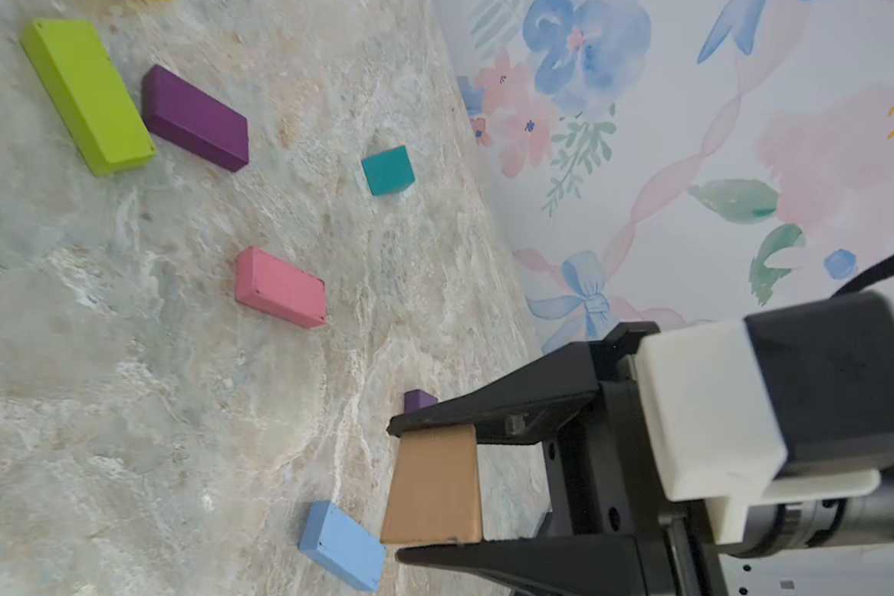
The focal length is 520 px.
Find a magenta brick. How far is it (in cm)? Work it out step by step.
Location: (185, 116)
Endpoints: (179, 146), (210, 96)
Size in pixels = √((210 − 179)² + (146 − 96)²) = 59 px
Physical size ≈ 3.3 cm
Depth = focal length × physical size ÷ size in pixels = 520 × 3.3 ÷ 59 = 29.1 cm
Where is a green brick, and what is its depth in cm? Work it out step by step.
Location: (93, 103)
Endpoints: (57, 109), (118, 76)
Size in pixels = √((118 − 57)² + (109 − 76)²) = 69 px
Physical size ≈ 3.1 cm
Depth = focal length × physical size ÷ size in pixels = 520 × 3.1 ÷ 69 = 23.4 cm
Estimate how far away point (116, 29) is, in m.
0.266
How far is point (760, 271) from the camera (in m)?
0.607
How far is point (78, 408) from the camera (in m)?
0.216
